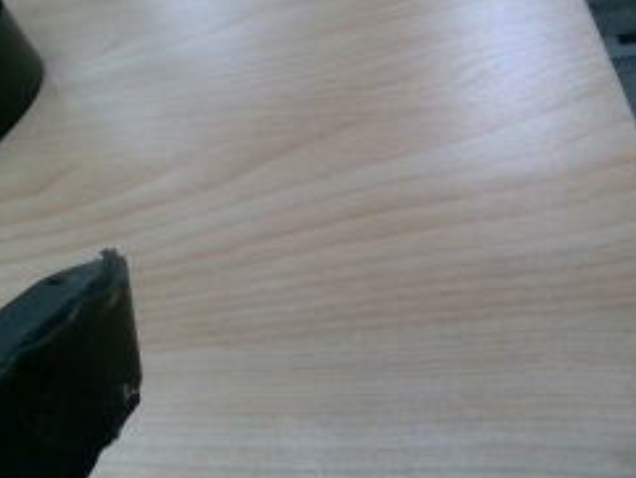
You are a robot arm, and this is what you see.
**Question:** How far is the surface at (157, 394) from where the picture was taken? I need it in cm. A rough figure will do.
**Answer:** Its depth is about 15 centimeters.

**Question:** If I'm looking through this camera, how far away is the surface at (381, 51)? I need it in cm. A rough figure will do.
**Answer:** Close to 23 centimeters.

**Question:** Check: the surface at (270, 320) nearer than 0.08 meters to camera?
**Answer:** Nope.

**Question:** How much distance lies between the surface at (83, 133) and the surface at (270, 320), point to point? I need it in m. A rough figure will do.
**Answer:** About 0.14 meters apart.

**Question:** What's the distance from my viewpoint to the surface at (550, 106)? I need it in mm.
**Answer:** Depth: 177 millimeters.

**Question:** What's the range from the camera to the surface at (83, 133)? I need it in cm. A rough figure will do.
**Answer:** I'd estimate 24 centimeters.

